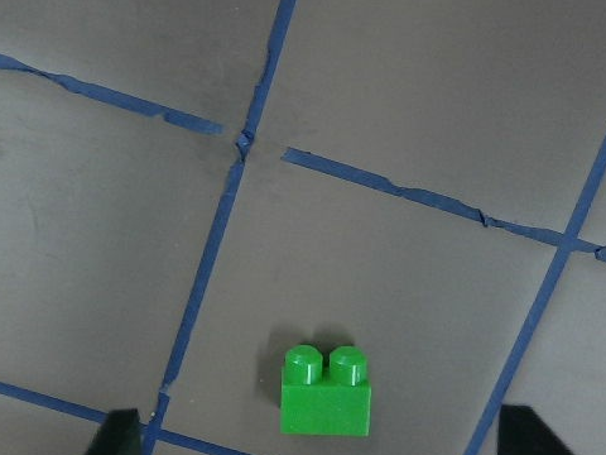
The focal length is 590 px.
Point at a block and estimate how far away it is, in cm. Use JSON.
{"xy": [325, 400], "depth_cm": 41.1}
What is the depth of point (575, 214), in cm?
41.0
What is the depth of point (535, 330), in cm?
43.1
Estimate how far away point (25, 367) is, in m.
0.448
